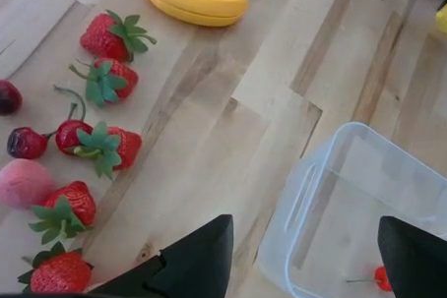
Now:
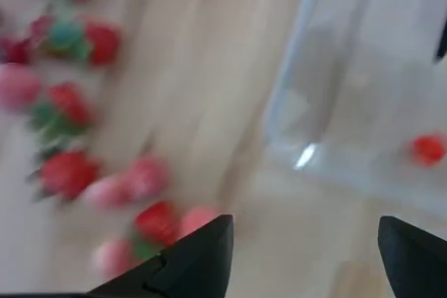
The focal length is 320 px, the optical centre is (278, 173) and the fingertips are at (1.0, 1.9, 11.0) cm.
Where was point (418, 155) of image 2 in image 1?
[377, 284]
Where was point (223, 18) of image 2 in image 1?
[235, 143]
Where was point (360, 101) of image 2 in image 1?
[336, 233]
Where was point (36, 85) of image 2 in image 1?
[46, 182]
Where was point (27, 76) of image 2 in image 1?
[39, 174]
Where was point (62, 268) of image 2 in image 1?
out of view
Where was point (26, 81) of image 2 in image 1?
[37, 179]
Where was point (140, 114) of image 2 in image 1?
[144, 219]
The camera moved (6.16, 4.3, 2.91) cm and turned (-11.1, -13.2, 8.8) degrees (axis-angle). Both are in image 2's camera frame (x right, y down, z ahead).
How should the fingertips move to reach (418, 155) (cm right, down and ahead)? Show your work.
In image 1: (377, 284)
Lens distortion: small
Without the rotation = (377, 284) rotated by (11.1, 13.2, -8.8) degrees = (472, 203)
Shift in x = 472 - 418 = 54 px
Pixels from centre = 472 - 278 = 194 px
Depth = (focal length * move right - pixels from centre * move ahead) / shift = (320 * 6.16 - 194 * 2.91) / 54 = (1971.2 - 564.54) / 54 = 1406.66 / 54 = 26.0 cm
Right of the camera = (x - centre x) * depth / focal length = (418 - 278) * 26.0 / 320 = 11.4 cm
Down from the camera = (y - centre y) * depth / focal length = (155 - 173) * 26.0 / 320 = -1.5 cm
From the fingertips = (right, down, depth) - fingertips = (11.4, -1.5, 26.0) - (1.0, 1.9, 11.0) = (10.4, -3.4, 15.0) cm
Between the fingers? no
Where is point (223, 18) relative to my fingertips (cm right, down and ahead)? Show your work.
In image 1: (235, 143)
Lens distortion: small
Without the rotation = (235, 143) rotated by (11.1, 13.2, -8.8) degrees = (300, 80)
Shift in x = 300 - 223 = 77 px
Pixels from centre = 300 - 278 = 22 px
Depth = (focal length * move right - pixels from centre * move ahead) / shift = (320 * 6.16 - 22 * 2.91) / 77 = (1971.2 - 64.02) / 77 = 1907.18 / 77 = 24.8 cm
Right of the camera = (x - centre x) * depth / focal length = (223 - 278) * 24.8 / 320 = -4.3 cm
Down from the camera = (y - centre y) * depth / focal length = (18 - 173) * 24.8 / 320 = -12.0 cm
From the fingertips = (right, down, depth) - fingertips = (-4.3, -12.0, 24.8) - (1.0, 1.9, 11.0) = (-5.3, -13.9, 13.8) cm
Between the fingers? no
